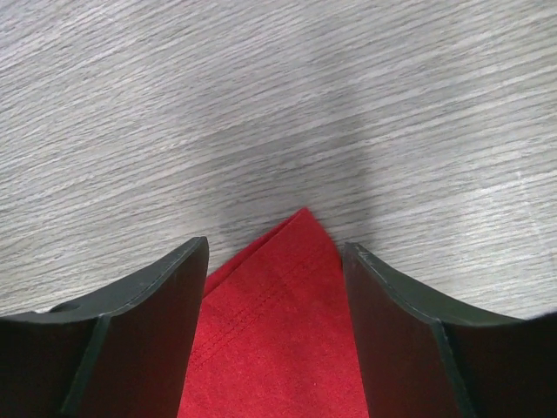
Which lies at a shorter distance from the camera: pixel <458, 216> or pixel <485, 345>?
Pixel <485, 345>, I think.
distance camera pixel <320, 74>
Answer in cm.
That's 14.4 centimetres.
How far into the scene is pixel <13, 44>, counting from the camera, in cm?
About 17.1 centimetres from the camera.
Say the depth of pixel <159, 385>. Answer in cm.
Pixel <159, 385> sits about 9.3 centimetres away.
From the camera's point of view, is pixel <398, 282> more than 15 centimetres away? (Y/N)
N
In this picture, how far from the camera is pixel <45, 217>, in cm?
Looks like 18.1 centimetres.
